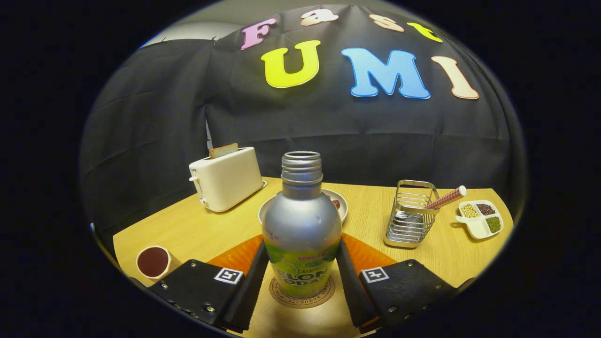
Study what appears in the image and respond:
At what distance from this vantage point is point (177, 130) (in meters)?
0.70

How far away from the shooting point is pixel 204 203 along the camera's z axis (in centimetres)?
36.4

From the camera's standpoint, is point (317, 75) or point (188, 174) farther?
point (188, 174)

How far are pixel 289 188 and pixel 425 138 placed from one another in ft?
1.89

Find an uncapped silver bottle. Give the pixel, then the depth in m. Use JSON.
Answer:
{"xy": [301, 220], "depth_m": 0.094}

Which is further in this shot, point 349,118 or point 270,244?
point 349,118

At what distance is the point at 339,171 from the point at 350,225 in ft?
1.16

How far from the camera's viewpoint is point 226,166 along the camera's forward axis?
0.41m

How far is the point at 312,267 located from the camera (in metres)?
0.10

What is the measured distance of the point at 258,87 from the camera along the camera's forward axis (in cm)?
64.1

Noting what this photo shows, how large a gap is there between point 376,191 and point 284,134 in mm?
476

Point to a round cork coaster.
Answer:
[281,294]

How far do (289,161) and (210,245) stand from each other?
0.28 meters

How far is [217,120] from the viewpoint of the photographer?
84.7 centimetres

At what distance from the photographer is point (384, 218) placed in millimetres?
279

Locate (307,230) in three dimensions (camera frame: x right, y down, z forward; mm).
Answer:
(2, 41, 92)

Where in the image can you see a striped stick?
(446, 198)

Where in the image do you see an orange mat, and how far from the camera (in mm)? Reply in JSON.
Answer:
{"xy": [234, 256], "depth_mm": 93}

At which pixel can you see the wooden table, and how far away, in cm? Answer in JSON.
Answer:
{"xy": [197, 230], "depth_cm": 28.7}

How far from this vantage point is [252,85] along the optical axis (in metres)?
0.65

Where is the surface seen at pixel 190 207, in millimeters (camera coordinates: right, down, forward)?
(-402, 130, 424)

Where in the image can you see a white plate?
(339, 203)

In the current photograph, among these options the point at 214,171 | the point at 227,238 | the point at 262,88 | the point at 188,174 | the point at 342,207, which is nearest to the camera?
the point at 227,238
